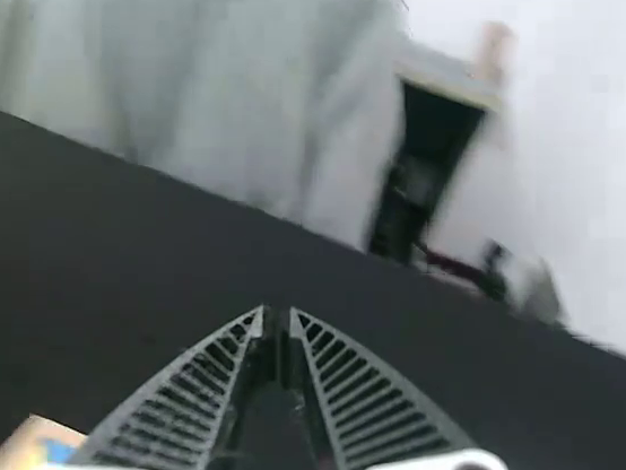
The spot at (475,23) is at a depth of 76.4 inches.
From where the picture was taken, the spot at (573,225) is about 56.6 inches away.
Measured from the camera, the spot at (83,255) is 15.0 inches away.
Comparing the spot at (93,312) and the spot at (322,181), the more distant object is the spot at (322,181).
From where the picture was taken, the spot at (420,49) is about 81.2 inches away.
